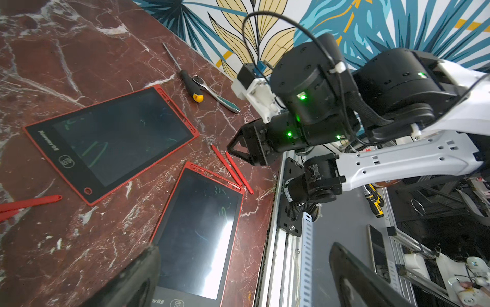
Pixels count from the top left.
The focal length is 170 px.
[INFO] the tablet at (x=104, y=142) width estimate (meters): 0.143
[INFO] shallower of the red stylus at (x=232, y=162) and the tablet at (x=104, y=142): tablet
